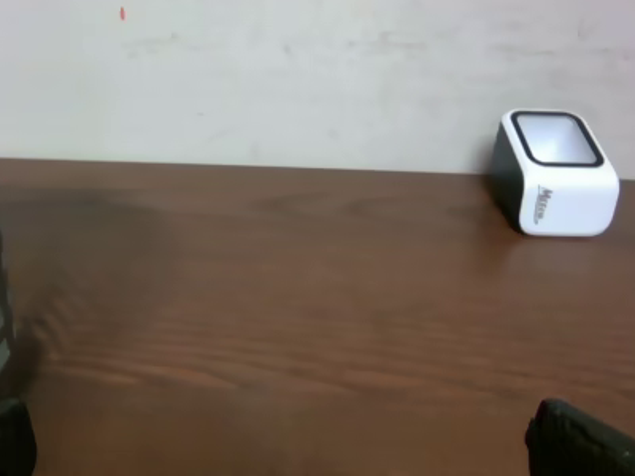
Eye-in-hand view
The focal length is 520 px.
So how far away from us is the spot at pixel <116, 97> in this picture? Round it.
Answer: Approximately 57 cm
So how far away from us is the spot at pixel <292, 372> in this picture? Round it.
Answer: Approximately 33 cm
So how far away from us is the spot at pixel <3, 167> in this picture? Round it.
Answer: Approximately 58 cm
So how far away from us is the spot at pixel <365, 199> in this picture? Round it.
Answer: Approximately 56 cm
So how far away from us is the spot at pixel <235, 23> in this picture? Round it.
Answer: Approximately 53 cm
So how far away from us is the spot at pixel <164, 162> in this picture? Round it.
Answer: Approximately 61 cm
